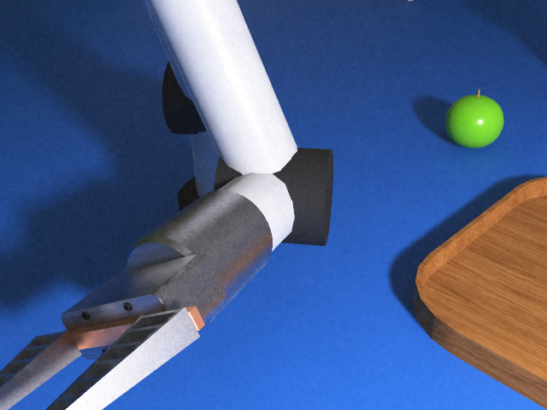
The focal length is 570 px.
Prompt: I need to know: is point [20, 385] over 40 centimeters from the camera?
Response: No.

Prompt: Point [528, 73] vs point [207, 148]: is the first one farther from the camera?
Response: Yes.

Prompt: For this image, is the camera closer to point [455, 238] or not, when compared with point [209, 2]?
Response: No.

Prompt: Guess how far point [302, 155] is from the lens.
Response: About 42.5 centimeters.

